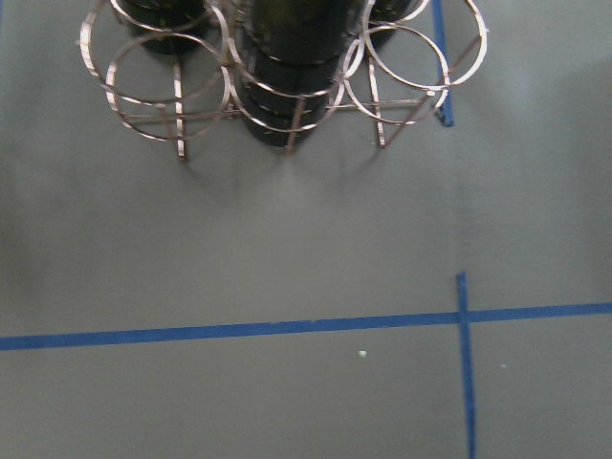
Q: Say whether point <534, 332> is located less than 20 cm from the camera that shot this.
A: No
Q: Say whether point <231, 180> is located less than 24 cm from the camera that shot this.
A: No
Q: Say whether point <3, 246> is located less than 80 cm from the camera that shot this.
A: Yes
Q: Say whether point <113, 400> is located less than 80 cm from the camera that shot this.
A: Yes
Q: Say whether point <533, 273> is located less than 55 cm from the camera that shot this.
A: Yes
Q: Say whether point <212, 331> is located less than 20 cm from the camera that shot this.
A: No
